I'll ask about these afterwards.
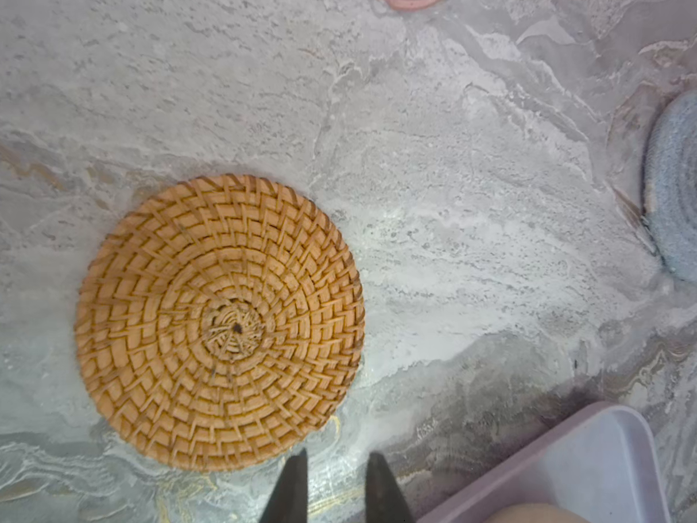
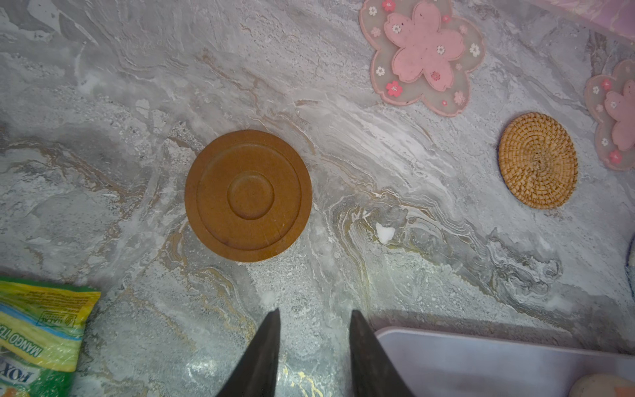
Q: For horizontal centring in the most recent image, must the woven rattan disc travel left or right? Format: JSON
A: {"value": "left"}
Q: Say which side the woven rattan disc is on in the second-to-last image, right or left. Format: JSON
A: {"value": "left"}
